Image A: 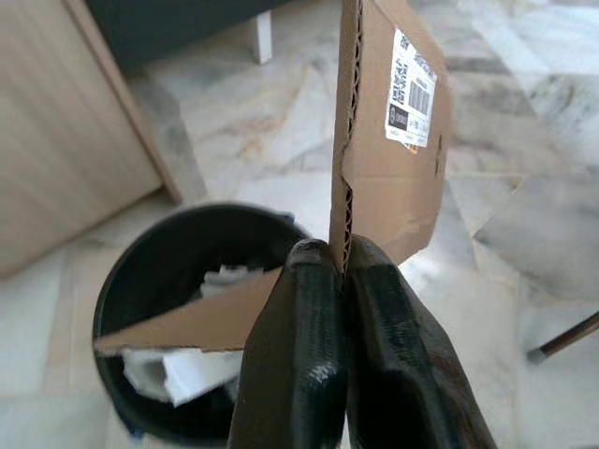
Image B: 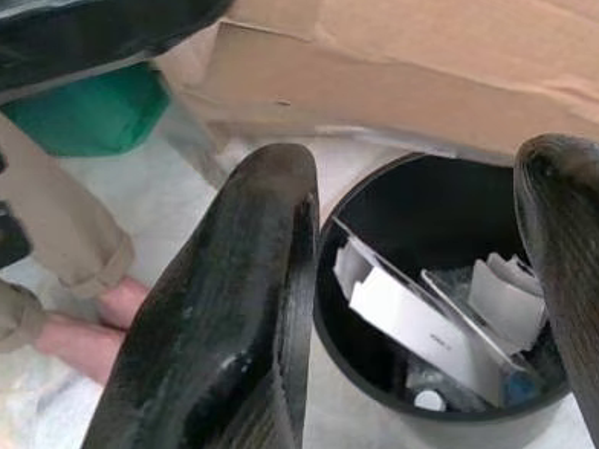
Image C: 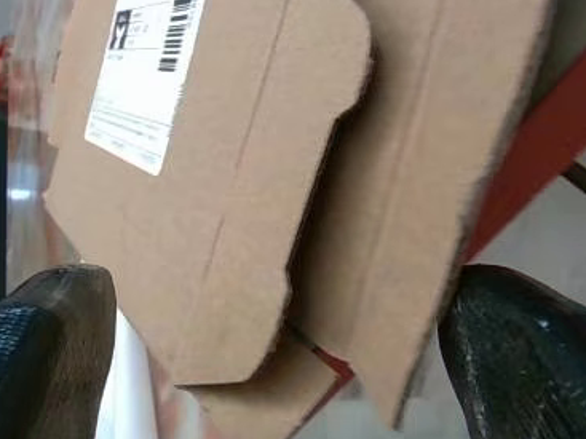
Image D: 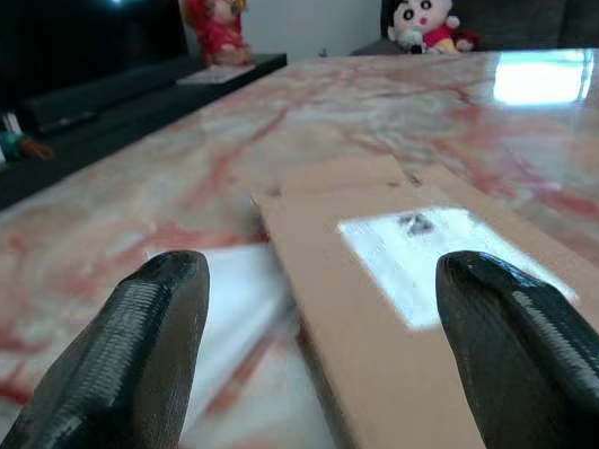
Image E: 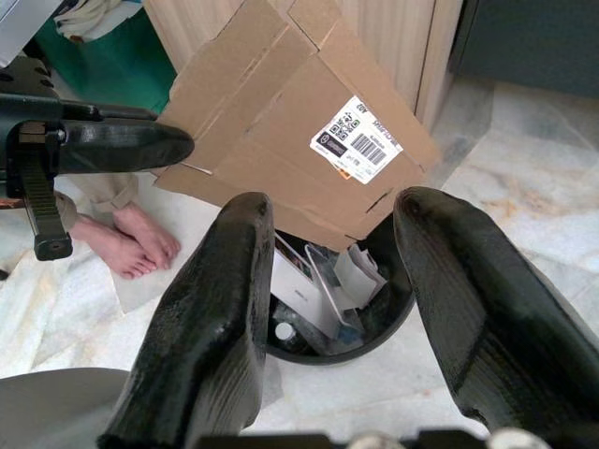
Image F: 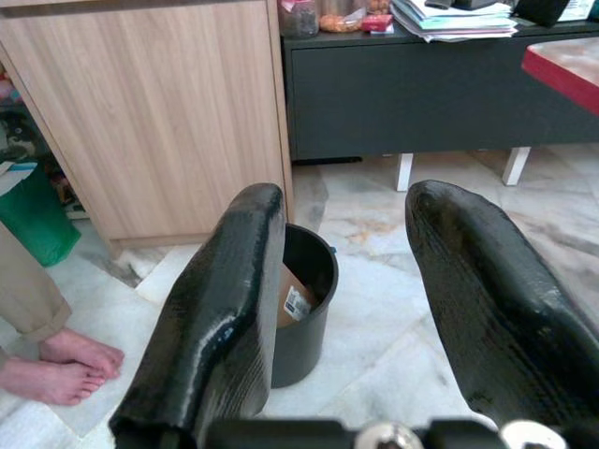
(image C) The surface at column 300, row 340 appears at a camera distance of 4.8 inches.
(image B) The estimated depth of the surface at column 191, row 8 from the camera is 6.6 inches.
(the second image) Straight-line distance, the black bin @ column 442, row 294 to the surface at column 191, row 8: 22.4 inches.
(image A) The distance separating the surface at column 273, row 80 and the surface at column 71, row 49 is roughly 23.4 inches.
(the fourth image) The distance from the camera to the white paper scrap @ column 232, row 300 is 10.3 inches.
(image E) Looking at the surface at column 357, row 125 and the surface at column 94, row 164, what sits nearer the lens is the surface at column 94, row 164.
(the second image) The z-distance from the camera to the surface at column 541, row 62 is 8.1 inches.
